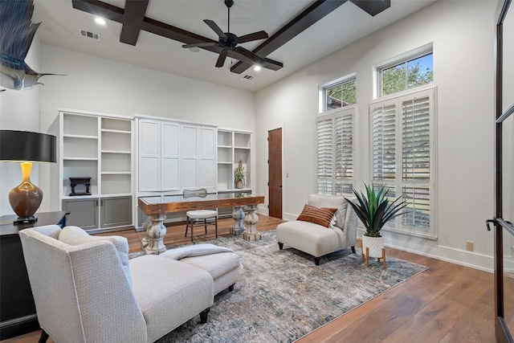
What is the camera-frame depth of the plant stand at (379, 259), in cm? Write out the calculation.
Opposite edges: (362, 258), (385, 258)
Physical size across the view ~ 29.6 cm
Size in pixels = 385 - 362 = 23 px
Focal length ~ 240 px
Distance = focal length * physical size / size in pixels = 240 * 29.6 / 23 = 308.9 cm
